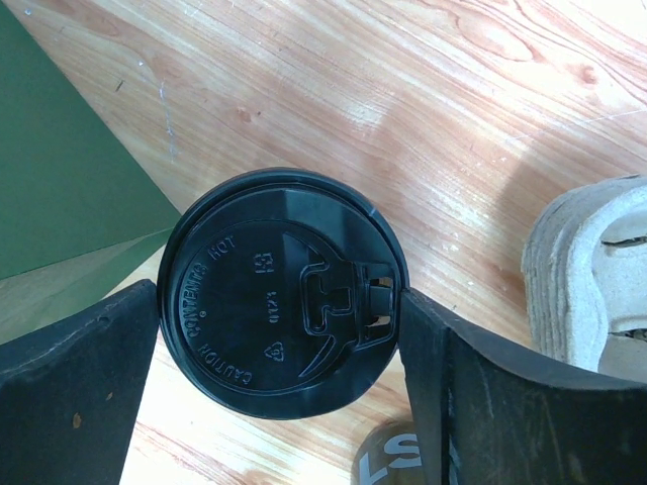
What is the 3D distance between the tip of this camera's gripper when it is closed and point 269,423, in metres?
0.145

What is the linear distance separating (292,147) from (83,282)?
0.424ft

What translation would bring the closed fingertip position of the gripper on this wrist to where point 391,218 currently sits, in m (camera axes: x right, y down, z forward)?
(0.054, -0.030, 0.095)

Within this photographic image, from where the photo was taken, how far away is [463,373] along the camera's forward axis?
0.090 metres

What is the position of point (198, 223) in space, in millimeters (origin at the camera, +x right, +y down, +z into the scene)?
(-40, -6, 137)

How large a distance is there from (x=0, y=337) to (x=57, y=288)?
0.029 m

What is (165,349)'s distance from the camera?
0.830ft

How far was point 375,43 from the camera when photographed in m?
0.231

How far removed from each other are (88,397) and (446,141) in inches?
8.15

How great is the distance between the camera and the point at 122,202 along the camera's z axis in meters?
0.185

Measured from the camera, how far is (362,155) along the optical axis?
0.239 m

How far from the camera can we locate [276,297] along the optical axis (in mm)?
138

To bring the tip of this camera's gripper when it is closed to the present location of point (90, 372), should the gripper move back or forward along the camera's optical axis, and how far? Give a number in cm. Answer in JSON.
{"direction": "back", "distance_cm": 5.2}

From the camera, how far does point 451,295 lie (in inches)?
9.84

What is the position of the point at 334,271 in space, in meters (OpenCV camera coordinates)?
(0.003, 0.009, 0.139)

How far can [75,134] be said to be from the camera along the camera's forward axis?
187 millimetres

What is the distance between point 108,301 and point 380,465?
160 millimetres

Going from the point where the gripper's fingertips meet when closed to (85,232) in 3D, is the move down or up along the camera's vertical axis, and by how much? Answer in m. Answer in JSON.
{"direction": "up", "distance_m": 0.020}

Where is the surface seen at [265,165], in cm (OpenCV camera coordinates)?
(-3.3, -4.3, 23.9)

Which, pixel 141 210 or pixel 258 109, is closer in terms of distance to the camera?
pixel 141 210

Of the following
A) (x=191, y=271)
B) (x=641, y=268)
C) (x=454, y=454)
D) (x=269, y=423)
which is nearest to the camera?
(x=454, y=454)

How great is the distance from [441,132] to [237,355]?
166 mm

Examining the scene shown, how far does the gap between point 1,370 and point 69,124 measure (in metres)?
0.153

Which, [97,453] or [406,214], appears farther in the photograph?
[406,214]

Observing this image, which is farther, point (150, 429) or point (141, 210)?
point (150, 429)

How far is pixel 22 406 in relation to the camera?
73 mm

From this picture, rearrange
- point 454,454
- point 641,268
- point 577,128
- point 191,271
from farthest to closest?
point 577,128
point 641,268
point 191,271
point 454,454
